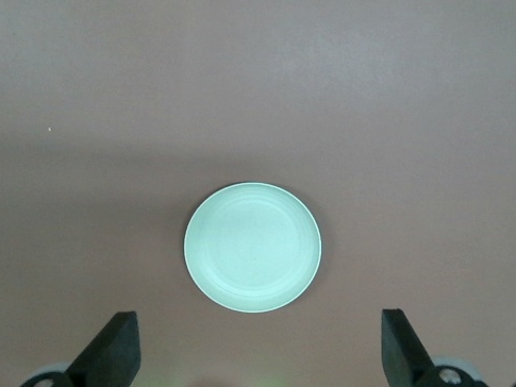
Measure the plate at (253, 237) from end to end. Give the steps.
True size ≈ 22.2 cm
Endpoints: (184, 247), (320, 247)
Size in pixels = 320 - 184 = 136 px
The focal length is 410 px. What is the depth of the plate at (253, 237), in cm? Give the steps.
Depth = focal length * true size / size in pixels = 410 * 22.2 / 136 = 66.9 cm
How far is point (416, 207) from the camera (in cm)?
69.1
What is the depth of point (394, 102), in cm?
66.0
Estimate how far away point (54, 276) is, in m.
0.698
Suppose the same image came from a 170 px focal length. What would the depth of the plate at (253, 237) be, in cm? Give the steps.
Depth = focal length * true size / size in pixels = 170 * 22.2 / 136 = 27.8 cm
